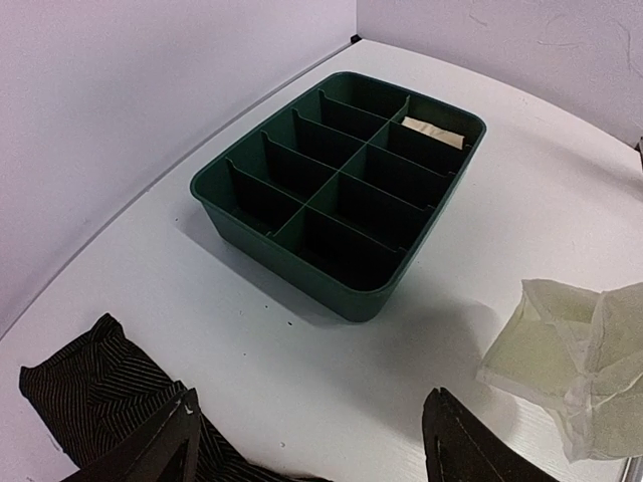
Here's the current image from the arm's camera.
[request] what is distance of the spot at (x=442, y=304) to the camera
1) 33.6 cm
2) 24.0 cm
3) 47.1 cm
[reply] 1)
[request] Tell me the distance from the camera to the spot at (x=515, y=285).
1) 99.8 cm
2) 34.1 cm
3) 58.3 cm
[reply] 2)
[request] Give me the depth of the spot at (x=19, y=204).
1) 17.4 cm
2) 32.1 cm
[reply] 2)
